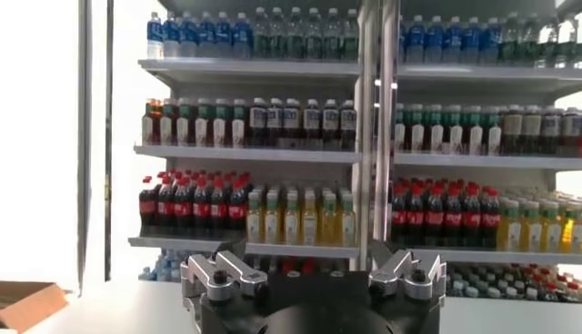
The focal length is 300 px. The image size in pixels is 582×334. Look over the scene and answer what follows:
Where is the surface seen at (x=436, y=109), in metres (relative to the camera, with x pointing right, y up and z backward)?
(0.561, 0.239, -1.172)

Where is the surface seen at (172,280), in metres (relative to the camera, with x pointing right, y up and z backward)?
(-0.488, -0.446, -1.193)

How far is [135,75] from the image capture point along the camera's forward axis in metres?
1.751

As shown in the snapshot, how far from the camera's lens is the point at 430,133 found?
115.9cm

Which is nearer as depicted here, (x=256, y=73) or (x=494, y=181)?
(x=256, y=73)

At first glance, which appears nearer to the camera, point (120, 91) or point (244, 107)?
point (244, 107)

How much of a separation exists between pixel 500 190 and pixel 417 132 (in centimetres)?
53.5

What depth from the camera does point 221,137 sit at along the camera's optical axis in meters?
1.176

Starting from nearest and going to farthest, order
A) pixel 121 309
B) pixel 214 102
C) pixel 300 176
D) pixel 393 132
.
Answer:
pixel 121 309 < pixel 393 132 < pixel 214 102 < pixel 300 176

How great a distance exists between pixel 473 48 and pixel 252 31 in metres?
0.846

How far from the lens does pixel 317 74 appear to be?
1.183m

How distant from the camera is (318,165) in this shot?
1443mm

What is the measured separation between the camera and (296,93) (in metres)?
1.438

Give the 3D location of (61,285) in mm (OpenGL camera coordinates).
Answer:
(-1486, -738, -1889)

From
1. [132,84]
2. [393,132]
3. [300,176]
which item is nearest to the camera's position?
[393,132]

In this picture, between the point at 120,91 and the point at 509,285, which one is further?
the point at 120,91

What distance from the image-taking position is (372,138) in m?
1.114

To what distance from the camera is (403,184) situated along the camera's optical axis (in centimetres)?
118.3

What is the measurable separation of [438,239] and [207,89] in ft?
4.019

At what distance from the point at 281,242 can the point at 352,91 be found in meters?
0.763

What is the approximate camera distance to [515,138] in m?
1.146

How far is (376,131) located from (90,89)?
1.729 metres

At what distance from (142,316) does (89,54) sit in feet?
6.037
